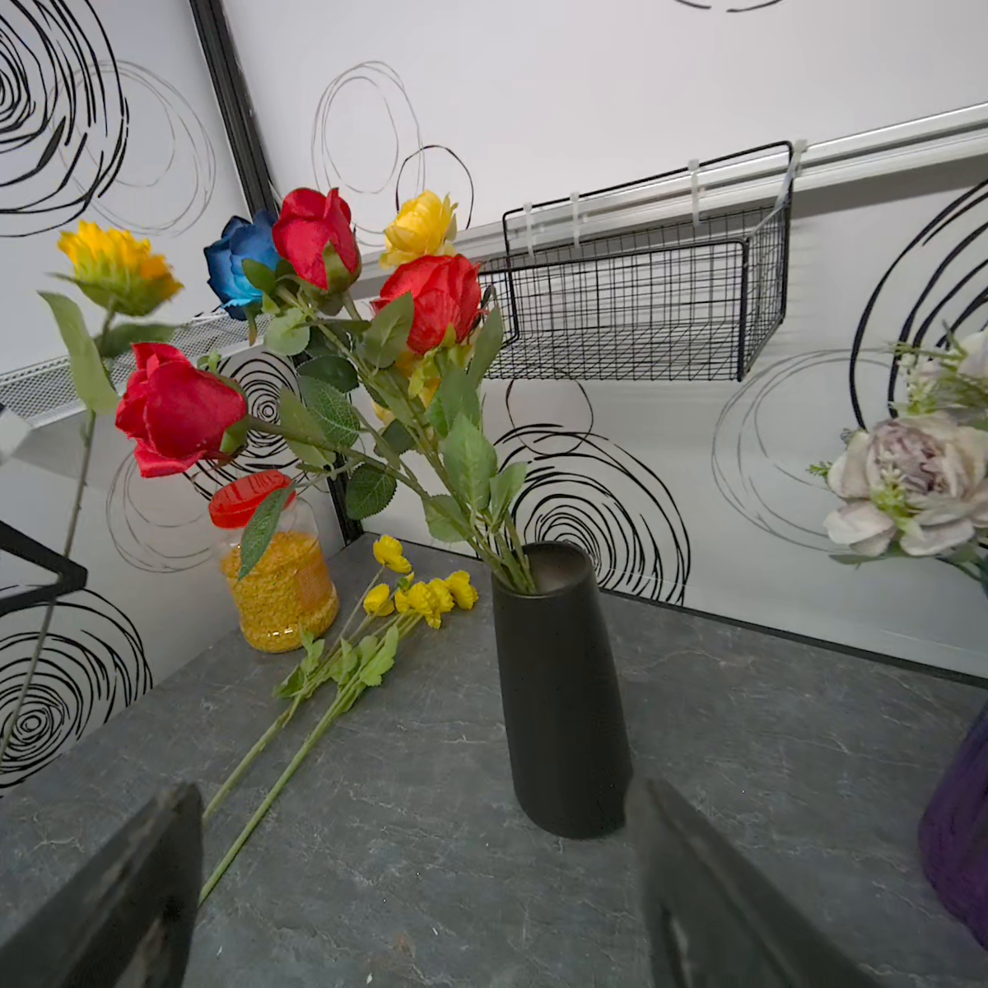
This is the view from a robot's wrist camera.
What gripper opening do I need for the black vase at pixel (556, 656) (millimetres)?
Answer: Probably around 84 mm.
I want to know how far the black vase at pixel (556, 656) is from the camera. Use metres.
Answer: Its depth is about 0.380 m.
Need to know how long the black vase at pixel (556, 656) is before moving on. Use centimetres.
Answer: About 21.8 cm, I think.
